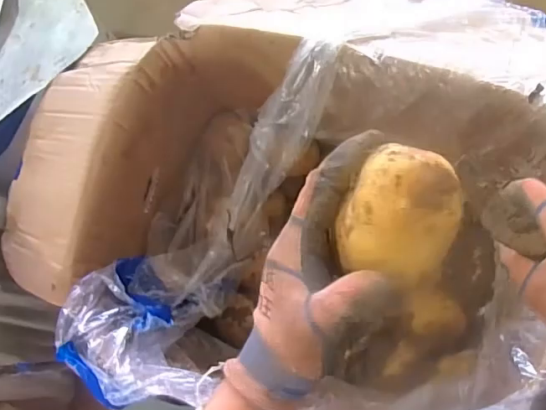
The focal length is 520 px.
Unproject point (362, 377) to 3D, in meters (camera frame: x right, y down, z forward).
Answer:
(0.113, 0.228, 0.652)

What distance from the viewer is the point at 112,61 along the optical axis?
53.9 cm

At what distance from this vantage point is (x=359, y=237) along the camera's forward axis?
0.947 feet

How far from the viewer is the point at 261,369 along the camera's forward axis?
29.1 centimetres

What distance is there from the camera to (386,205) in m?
0.28

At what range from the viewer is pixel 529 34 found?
18.59 inches

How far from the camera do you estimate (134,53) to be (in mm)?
526

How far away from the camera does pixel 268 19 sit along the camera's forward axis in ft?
1.70

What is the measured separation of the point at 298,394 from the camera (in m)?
0.29

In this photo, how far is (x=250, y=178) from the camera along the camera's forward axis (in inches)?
23.11
